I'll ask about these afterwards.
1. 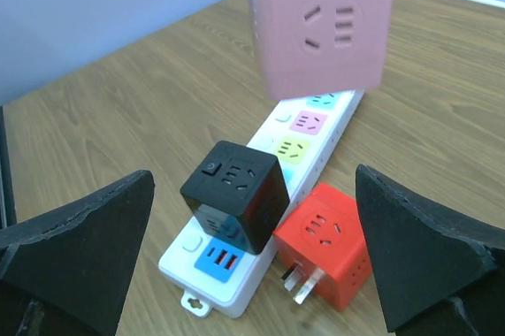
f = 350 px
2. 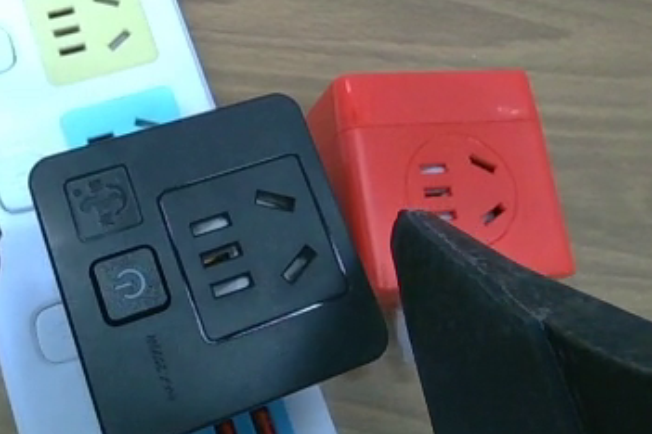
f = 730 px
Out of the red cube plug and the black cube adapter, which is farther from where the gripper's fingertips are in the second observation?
red cube plug
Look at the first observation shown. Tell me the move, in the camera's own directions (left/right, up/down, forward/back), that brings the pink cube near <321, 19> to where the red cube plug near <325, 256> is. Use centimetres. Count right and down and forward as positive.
[+1.6, +13.2, +8.3]
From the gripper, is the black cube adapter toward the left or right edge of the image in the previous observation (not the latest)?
left
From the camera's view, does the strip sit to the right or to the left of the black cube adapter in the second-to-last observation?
right
